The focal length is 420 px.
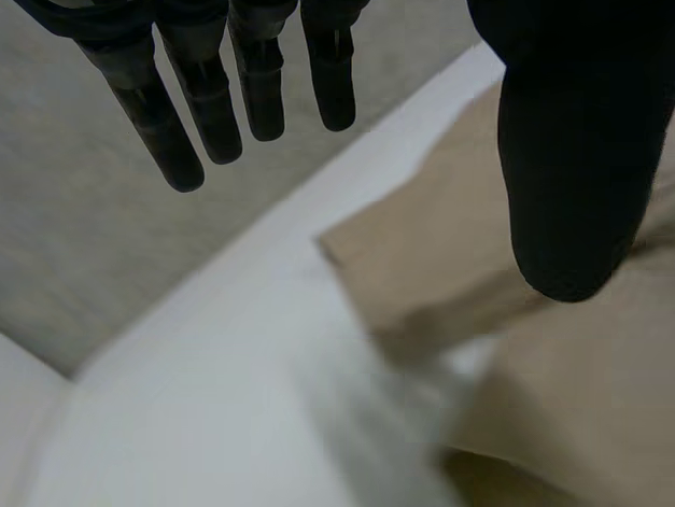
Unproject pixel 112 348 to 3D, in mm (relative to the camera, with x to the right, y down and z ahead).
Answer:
(-358, 151, 666)

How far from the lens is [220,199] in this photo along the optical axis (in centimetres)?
71.8

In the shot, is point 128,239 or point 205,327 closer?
point 205,327

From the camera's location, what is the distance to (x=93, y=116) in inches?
24.31

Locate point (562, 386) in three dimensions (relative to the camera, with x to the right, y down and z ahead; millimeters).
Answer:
(119, 71, 222)

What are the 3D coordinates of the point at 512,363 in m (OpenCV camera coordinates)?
(0.103, 0.064, 0.246)

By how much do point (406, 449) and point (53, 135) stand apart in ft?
2.112

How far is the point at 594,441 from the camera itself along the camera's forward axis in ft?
0.645

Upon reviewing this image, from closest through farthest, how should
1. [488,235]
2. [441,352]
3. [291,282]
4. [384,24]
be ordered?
[441,352] → [488,235] → [291,282] → [384,24]

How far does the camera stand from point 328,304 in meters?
0.397

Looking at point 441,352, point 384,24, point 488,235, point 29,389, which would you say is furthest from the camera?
point 384,24

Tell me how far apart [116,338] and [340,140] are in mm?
521

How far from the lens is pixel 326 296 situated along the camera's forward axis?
410mm

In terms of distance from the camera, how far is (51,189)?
0.621 meters

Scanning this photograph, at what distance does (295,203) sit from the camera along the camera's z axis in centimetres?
70.1

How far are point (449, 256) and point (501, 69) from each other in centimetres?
40.8

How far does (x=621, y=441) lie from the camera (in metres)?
0.192

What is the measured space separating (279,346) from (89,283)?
447mm

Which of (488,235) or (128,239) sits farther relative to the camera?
(128,239)

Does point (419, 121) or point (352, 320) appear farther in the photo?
point (419, 121)

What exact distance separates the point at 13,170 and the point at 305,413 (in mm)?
578

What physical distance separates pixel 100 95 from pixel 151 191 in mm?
153

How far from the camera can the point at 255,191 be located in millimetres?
737
